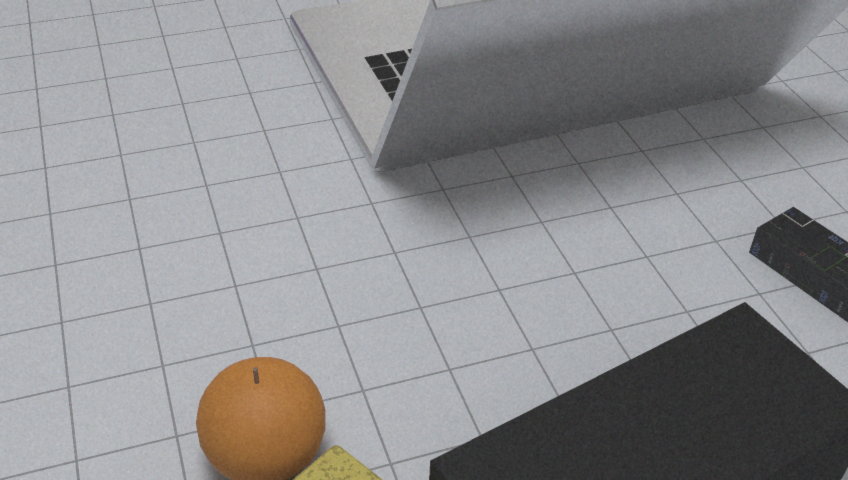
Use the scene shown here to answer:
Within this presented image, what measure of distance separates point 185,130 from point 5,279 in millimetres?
188

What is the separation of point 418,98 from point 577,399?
230mm

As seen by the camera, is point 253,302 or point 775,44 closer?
point 253,302

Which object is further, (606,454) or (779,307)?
(779,307)

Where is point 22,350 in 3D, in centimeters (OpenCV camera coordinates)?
(-24.1, 6.6, 60.7)

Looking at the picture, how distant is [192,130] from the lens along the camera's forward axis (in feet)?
2.552

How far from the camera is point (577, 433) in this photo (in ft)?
1.641

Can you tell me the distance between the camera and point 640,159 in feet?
2.518

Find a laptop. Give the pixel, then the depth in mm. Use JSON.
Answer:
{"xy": [537, 64], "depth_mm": 654}

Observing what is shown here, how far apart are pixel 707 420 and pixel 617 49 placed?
272 millimetres

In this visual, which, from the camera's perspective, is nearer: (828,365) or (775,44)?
(828,365)

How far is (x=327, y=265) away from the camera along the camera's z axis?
67.0 centimetres

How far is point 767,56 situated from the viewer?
774mm

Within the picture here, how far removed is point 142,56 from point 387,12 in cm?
21.5

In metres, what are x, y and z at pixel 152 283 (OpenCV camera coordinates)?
(-0.175, 0.028, 0.653)

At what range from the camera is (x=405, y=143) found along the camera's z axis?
28.00 inches

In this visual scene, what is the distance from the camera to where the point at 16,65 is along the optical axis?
2.750 feet

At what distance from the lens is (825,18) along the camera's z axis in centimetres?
73.7
